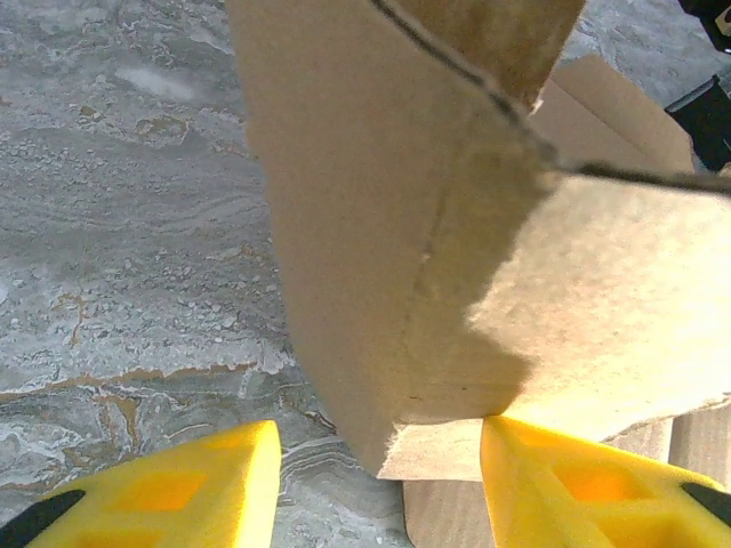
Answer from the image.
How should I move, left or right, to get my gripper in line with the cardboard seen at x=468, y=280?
right
